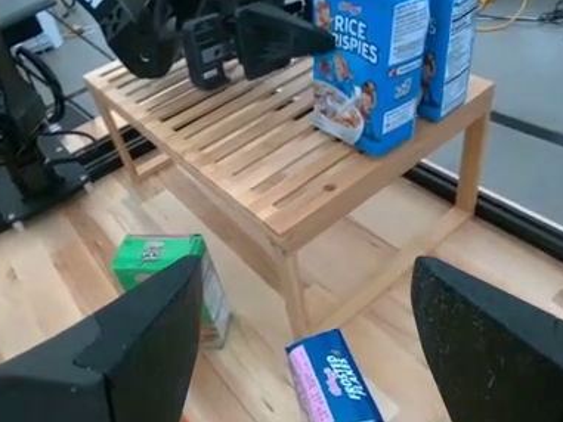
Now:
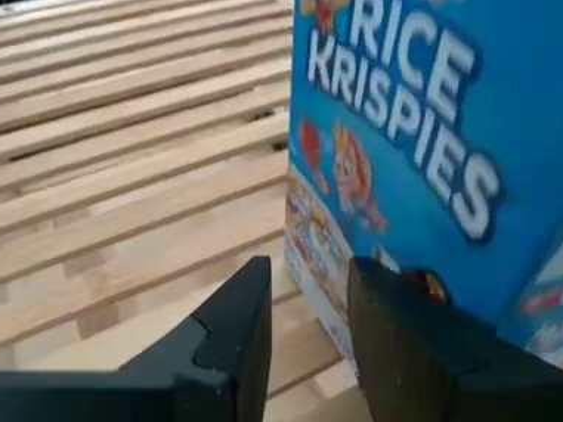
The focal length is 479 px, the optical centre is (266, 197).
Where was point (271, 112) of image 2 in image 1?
[303, 76]
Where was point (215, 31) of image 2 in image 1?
hidden
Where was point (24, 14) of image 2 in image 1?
hidden
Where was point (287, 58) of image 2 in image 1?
hidden
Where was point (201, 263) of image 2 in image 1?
[304, 130]
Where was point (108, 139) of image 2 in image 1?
[235, 102]
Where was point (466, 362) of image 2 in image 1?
on the gripper
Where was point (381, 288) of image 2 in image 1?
on the gripper
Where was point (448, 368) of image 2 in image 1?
on the gripper
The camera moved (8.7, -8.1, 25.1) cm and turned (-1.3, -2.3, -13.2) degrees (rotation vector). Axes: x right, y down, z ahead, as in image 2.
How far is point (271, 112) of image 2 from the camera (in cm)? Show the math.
Same point in image 1: (303, 76)
Lens distortion: small
With the camera's turn undone = (303, 76) rotated by (1.3, 2.3, 13.2) degrees = (351, 78)
Shift in x = 351 - 271 = 80 px
Pixels from centre = 351 - 266 = 85 px
Depth = (focal length * move right - pixels from centre * move ahead) / shift = (479 * 8.7 - 85 * 25.1) / 80 = (4167.3 - 2133.5) / 80 = 2033.8 / 80 = 25.4 cm
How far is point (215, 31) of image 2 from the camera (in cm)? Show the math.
Same point in image 1: hidden, so can't triangulate
Estimated depth ≈ 32.8 cm
